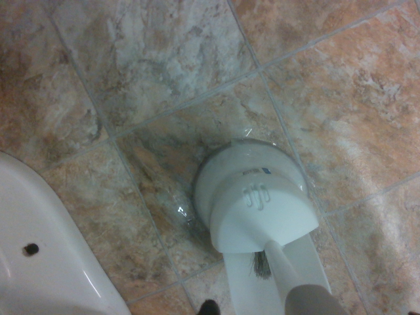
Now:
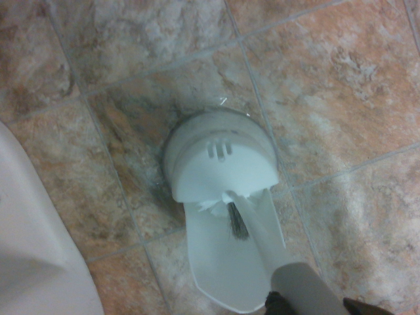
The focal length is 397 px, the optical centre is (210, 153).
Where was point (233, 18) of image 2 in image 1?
[253, 51]
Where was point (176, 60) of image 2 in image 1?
[199, 97]
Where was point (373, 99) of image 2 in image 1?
[399, 119]
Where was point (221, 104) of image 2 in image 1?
[246, 135]
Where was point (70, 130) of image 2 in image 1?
[100, 173]
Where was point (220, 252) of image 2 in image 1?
[262, 293]
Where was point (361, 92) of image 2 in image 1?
[386, 112]
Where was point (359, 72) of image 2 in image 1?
[383, 93]
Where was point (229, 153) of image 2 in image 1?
[267, 200]
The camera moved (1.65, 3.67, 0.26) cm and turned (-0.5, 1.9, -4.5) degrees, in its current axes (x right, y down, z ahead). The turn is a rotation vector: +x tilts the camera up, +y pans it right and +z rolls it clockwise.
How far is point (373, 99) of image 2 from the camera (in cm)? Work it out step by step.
In image 1: (399, 119)
Lens distortion: small
With the camera's turn undone = (399, 119) rotated by (0.5, -1.9, 4.5) degrees = (385, 130)
Shift in y = 130 - 99 = 31 px
Pixels from centre = 130 - 153 = -23 px
Depth = (focal length * move down - pixels from centre * move ahead) / shift = (397 * 3.67 - (-23) * 0.26) / 31 = (1456.99 - (-5.98)) / 31 = 1462.97 / 31 = 47.2 cm
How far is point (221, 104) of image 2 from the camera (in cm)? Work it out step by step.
In image 1: (246, 135)
Lens distortion: small
With the camera's turn undone = (246, 135) rotated by (0.5, -1.9, 4.5) degrees = (234, 134)
Shift in y = 134 - 104 = 30 px
Pixels from centre = 134 - 153 = -19 px
Depth = (focal length * move down - pixels from centre * move ahead) / shift = (397 * 3.67 - (-19) * 0.26) / 30 = (1456.99 - (-4.94)) / 30 = 1461.93 / 30 = 48.7 cm
